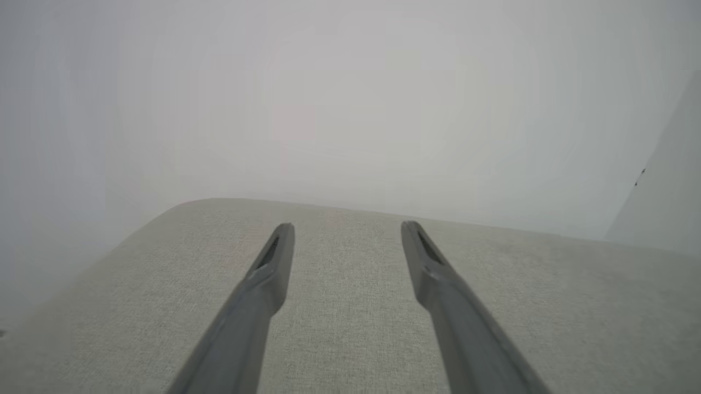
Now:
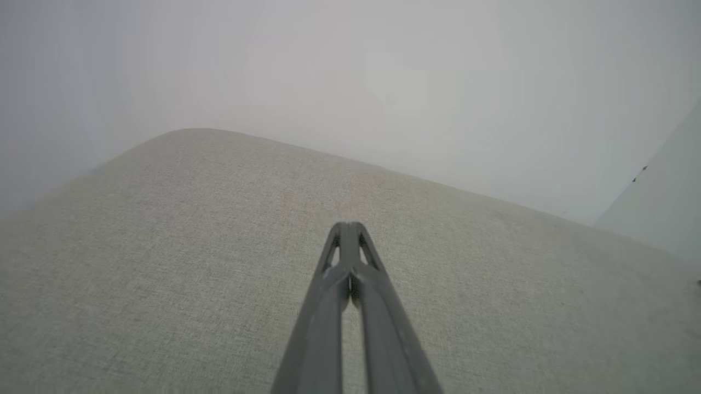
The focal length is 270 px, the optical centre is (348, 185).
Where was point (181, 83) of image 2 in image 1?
[180, 158]
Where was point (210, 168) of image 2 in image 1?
[212, 245]
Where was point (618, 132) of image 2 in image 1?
[608, 142]
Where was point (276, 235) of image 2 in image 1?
[281, 311]
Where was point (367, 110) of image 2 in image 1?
[359, 159]
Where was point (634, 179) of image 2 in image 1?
[636, 184]
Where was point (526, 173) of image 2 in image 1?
[526, 195]
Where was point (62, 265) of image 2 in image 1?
[75, 374]
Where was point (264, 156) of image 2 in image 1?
[264, 222]
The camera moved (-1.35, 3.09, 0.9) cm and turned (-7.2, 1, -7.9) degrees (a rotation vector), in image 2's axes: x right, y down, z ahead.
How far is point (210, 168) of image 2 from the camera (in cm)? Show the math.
Same point in image 1: (212, 245)
Lens distortion: small
With the camera's turn undone = (212, 245) rotated by (7.2, -1, 7.9) degrees = (204, 191)
Parallax in y = 191 - 168 = 23 px
Pixels from centre = 191 - 185 = 6 px
Depth = (focal length * move down - pixels from centre * move ahead) / parallax = (270 * 3.09 - 6 * 0.9) / 23 = (834.3 - 5.4) / 23 = 828.9 / 23 = 36.0 cm
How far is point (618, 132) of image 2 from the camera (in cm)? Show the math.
Same point in image 1: (608, 142)
Lens distortion: too large to triangulate
Depth by eye ~ 59.5 cm
